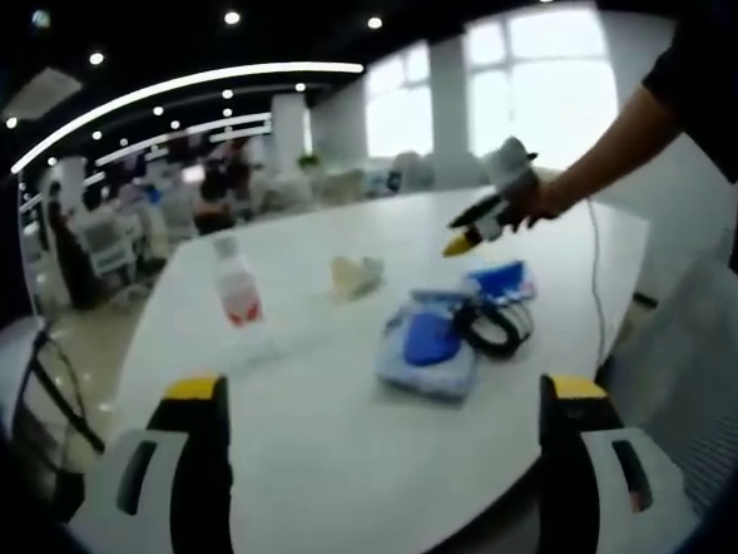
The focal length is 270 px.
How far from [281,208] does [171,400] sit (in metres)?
2.497

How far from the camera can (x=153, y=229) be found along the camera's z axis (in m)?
2.427

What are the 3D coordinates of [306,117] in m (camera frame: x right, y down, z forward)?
(-1.463, -3.595, 5.147)

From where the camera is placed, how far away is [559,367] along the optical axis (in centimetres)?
27.2

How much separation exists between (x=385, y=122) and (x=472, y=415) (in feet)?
15.224

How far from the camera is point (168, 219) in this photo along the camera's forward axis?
6.875 ft

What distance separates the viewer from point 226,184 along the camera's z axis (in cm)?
213.4

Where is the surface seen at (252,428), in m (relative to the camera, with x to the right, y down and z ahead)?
(-0.130, 0.167, 0.240)

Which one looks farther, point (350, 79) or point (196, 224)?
point (350, 79)

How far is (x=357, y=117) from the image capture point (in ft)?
14.969

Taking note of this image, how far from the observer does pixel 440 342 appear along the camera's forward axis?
1.119 feet

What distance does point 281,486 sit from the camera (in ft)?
0.587

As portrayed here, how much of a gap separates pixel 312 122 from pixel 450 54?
427.1 centimetres

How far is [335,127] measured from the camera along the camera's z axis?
5387 mm

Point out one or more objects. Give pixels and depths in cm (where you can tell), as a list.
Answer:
- black cable coil (490, 329)
- tissue pack (496, 278): 44.7 cm

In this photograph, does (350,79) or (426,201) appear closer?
(426,201)

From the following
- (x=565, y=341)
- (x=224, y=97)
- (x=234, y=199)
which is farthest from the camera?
(x=224, y=97)

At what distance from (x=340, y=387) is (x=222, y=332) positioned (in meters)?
0.240
